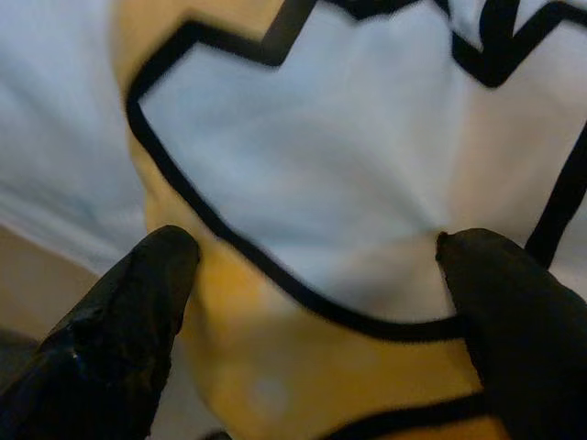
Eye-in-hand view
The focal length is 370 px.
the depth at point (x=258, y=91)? 9.1 cm, roughly.
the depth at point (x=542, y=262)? 9.9 cm, roughly.
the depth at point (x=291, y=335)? 10.3 cm, roughly.
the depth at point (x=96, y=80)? 10.5 cm, roughly.
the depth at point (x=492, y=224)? 9.7 cm, roughly.
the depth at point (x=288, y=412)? 10.3 cm, roughly.
